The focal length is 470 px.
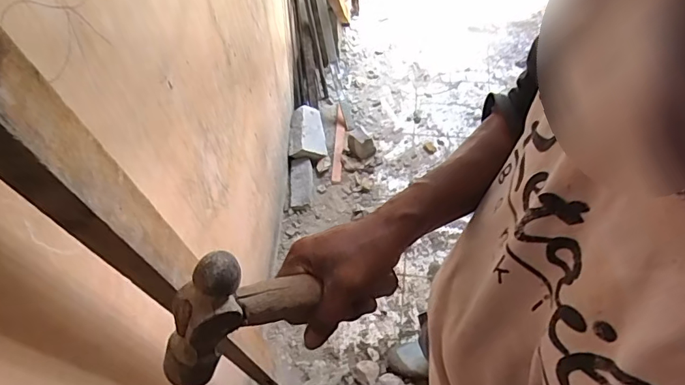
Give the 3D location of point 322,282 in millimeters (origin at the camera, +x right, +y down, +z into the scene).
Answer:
(-16, 74, 383)

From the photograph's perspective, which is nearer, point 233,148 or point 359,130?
point 233,148

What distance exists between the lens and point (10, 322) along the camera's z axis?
0.439m

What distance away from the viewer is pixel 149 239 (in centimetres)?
45.1

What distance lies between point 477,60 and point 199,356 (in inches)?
72.34

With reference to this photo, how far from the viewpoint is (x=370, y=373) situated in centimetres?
134.5

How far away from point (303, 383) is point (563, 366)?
3.866 feet

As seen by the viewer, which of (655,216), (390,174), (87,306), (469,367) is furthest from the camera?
(390,174)

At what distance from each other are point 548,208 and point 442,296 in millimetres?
196

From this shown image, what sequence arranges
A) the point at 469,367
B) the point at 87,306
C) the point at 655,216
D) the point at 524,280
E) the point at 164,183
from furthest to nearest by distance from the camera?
the point at 164,183 > the point at 87,306 > the point at 469,367 > the point at 524,280 > the point at 655,216

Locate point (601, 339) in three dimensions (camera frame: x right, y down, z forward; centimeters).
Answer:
(12.6, 7.2, 22.9)

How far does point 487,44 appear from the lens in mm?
1939

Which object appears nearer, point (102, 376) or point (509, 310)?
point (509, 310)

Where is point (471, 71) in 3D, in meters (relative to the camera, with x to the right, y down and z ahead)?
(0.518, -0.486, 1.892)

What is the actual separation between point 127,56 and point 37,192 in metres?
0.345

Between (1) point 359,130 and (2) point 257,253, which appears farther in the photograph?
(1) point 359,130

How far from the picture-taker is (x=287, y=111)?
65.94 inches

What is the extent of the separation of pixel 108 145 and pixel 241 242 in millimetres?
632

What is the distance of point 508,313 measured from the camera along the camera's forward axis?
35.2cm

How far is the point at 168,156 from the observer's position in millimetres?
757

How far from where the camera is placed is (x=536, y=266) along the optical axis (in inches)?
12.47

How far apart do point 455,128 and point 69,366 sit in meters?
1.511

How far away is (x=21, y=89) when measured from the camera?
0.302m
